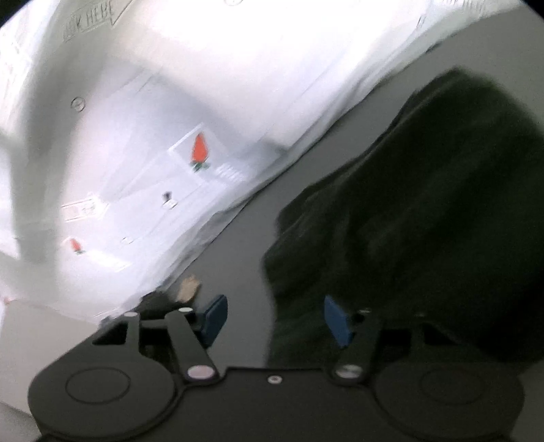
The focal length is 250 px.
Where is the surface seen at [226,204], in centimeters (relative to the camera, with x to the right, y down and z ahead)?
(-8.2, -3.0, 45.1)

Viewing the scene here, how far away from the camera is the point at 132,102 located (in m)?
0.274

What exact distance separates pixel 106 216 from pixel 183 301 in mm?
356

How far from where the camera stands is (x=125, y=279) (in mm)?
616

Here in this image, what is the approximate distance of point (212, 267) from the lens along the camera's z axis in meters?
0.611

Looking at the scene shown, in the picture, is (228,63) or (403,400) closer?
(403,400)

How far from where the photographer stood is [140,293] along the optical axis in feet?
2.210

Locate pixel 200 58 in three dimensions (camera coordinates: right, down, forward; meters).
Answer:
(-0.087, -0.198, 0.250)

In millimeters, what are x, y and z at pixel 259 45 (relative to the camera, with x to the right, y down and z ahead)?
(-17, -213, 250)

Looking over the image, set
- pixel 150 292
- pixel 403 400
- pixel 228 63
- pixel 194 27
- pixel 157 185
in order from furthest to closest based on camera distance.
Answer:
pixel 150 292 → pixel 157 185 → pixel 228 63 → pixel 194 27 → pixel 403 400

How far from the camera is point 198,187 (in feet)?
1.333

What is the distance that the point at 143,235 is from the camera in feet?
1.582

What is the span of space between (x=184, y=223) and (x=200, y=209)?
52mm

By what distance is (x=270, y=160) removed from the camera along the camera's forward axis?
387 mm

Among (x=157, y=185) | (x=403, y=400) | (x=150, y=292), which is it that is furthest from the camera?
(x=150, y=292)

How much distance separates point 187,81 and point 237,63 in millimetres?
67

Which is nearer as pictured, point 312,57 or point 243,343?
point 312,57

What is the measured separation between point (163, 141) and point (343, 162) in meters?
0.279

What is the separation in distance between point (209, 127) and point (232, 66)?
9.5 centimetres

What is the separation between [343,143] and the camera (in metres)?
0.383

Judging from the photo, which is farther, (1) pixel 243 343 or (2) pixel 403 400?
(1) pixel 243 343

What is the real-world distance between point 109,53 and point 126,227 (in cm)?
34.8

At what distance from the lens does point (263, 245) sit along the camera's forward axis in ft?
1.585
